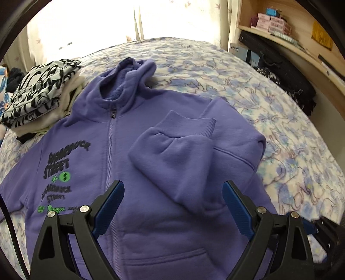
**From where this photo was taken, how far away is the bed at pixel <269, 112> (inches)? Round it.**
12 inches.

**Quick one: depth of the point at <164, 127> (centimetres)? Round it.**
22 centimetres.

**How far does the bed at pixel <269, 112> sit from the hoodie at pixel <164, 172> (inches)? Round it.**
14 inches.

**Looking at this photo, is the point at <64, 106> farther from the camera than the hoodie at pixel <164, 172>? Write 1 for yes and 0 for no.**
1

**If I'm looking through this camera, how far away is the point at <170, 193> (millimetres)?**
164 millimetres.

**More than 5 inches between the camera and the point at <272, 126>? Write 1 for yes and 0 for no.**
1

